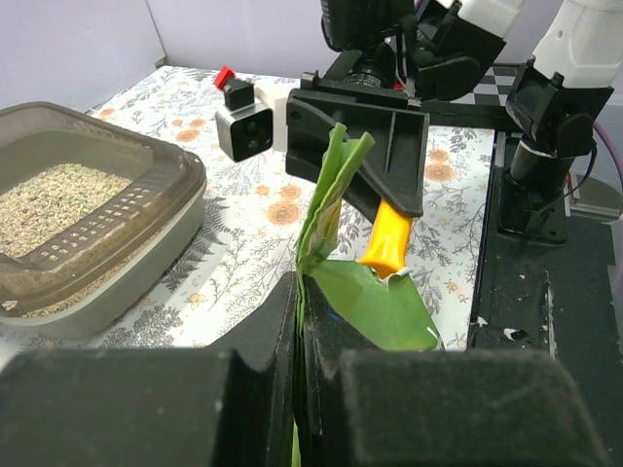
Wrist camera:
How much further from the lens than the spot at (406,169) is the spot at (516,159), in cm?
Answer: roughly 21.4 cm
Give the depth of the spot at (461,38) relative to the camera. [cm]
Answer: roughly 31.3 cm
depth of the spot at (276,155)
[cm]
Answer: roughly 57.6 cm
Give me the direct distance from the spot at (461,38) to the spot at (516,159). [cm]
Answer: roughly 21.1 cm
